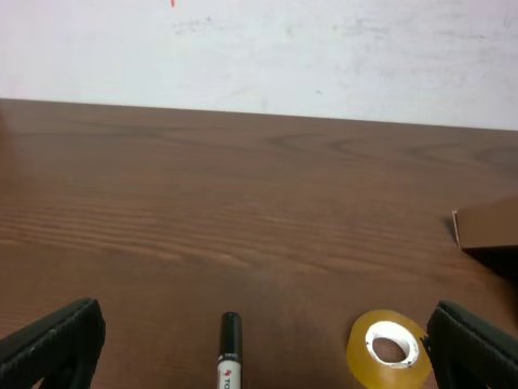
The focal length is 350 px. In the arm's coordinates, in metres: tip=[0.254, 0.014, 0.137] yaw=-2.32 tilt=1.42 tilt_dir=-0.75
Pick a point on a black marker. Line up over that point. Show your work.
Black marker: at (230, 336)
Spot straight below the gripper: below the image
Error right in the image: about -0.017 m
Error up in the image: about 0.086 m
Image right, in the arm's axes = (cos(yaw), sin(yaw)) = (cos(-2.32), sin(-2.32)) = (-0.681, -0.732)
Image up, in the arm's axes = (-sin(yaw), cos(yaw)) = (0.732, -0.681)
Move = error right * image right + error up * image up = -0.017 * (-0.681, -0.732) + 0.086 * (0.732, -0.681) = (0.075, -0.046) m
Goal = tip + move = (0.254, 0.014) + (0.075, -0.046) = (0.329, -0.032) m
Length of the move = sqrt(0.075^2 + (-0.046)^2) = 0.088 m
Lined up before moving (within 0.02 m)? 0.088 >= 0.02, so no
